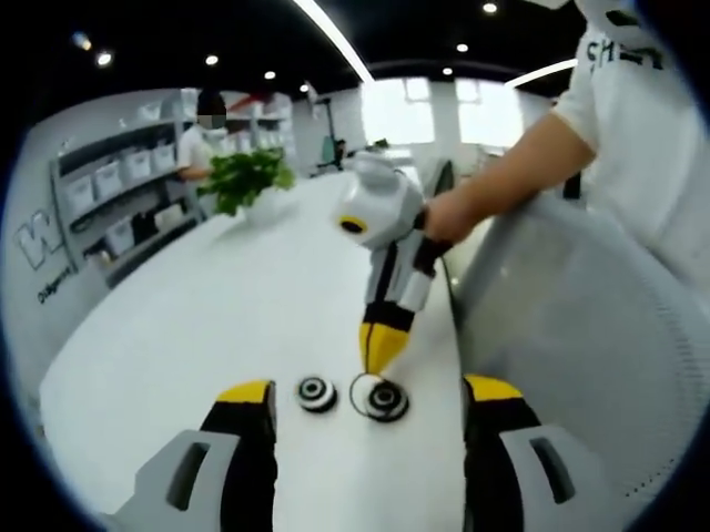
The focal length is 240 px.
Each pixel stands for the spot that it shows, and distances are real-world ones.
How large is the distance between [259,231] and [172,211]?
1.971 meters

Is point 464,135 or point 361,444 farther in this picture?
point 464,135

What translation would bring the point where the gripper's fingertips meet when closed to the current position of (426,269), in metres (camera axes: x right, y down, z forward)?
(0.051, -0.061, 0.081)

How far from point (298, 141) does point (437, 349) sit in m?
5.357

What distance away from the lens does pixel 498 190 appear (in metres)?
0.219

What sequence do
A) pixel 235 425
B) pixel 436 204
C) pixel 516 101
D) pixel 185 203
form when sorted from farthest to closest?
pixel 516 101 > pixel 185 203 > pixel 436 204 > pixel 235 425

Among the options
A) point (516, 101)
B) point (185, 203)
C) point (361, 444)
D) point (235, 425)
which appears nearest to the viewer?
point (235, 425)

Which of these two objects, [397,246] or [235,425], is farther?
[397,246]

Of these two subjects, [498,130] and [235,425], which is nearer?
[235,425]

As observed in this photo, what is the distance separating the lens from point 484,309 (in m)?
0.276

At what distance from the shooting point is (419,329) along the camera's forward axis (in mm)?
296

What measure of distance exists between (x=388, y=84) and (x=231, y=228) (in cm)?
497.3

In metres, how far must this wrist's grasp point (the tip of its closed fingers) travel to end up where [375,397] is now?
0.106

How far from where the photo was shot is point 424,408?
0.201 metres

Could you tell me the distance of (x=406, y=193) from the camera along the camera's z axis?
19.7cm

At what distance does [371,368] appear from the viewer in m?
0.195

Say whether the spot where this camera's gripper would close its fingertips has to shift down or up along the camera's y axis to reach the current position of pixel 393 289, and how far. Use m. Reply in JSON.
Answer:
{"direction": "up", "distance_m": 0.043}

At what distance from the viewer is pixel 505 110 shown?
11.368 feet

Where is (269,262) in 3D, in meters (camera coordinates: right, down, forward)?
(-0.220, -0.024, 0.524)

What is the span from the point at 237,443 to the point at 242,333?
30.8 centimetres

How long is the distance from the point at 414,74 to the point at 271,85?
2964mm

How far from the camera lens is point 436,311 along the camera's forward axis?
1.048ft

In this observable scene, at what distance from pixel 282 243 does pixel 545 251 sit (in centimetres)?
59.4

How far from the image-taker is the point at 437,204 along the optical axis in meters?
0.231

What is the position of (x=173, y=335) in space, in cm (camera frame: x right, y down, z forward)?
(-35.4, 11.8, 32.5)

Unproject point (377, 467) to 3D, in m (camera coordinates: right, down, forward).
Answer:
(0.013, 0.172, 0.155)

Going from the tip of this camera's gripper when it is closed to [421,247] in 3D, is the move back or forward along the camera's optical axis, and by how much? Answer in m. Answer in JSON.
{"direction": "forward", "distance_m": 0.079}
